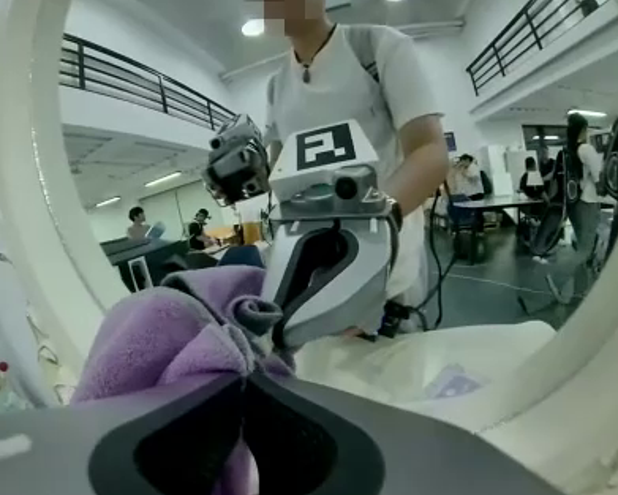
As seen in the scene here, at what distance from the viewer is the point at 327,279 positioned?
14.5cm

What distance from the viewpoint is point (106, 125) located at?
204.9 centimetres

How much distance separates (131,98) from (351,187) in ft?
12.788

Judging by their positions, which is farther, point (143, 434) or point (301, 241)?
point (301, 241)

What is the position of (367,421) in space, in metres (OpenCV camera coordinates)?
(0.021, 0.055, 0.068)

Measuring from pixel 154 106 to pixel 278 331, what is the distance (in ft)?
13.743

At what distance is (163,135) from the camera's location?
300.5cm

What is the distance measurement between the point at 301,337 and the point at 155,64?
4.709 m

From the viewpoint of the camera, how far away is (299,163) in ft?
0.669

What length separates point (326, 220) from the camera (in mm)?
188

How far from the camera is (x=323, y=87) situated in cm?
50.1

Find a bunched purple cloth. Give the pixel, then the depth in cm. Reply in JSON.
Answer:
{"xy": [163, 334], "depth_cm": 9.6}

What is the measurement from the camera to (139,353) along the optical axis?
86mm

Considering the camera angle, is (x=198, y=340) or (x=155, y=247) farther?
(x=155, y=247)

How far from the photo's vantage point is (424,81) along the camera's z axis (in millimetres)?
426

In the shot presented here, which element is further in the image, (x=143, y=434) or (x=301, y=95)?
(x=301, y=95)

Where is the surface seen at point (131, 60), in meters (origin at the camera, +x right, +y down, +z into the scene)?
(-2.350, -2.802, 2.340)

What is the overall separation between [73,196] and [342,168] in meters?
0.233
